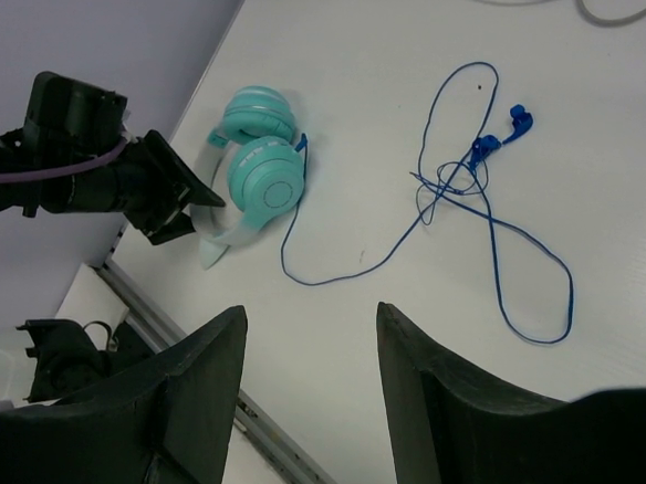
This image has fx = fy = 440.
What are the camera-frame x, y, z coordinates of the ear cup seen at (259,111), in millimetres? The axes are x right, y down, z forward. (-74, -161, 479)
What are the components, in millimetres, of the vector that starts at the fingertips and ends at the headphones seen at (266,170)? Use camera axes x right, y down, z forward. (-56, -107, 297)
